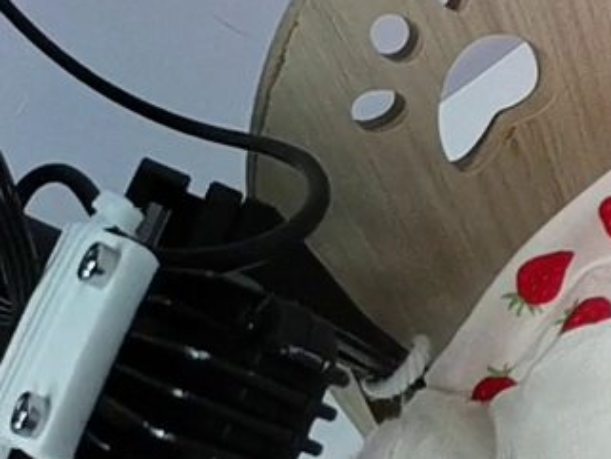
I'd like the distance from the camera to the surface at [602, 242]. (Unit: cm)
Somewhere near 17.4 centimetres.

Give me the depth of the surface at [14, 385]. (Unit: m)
0.107 metres, roughly.

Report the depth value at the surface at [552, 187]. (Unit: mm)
222 millimetres or so.

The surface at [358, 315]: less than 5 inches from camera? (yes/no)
no

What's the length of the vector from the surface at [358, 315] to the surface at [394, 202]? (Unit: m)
0.039 metres or so.

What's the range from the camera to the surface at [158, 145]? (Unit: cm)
Its depth is about 52.1 centimetres.

